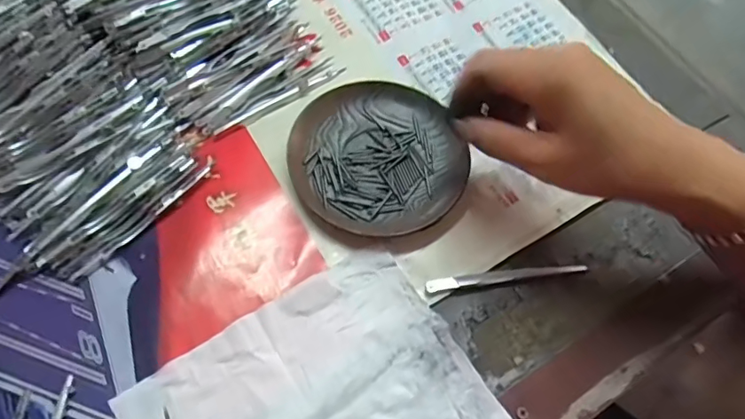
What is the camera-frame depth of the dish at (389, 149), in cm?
35.1
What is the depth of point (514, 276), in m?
0.32
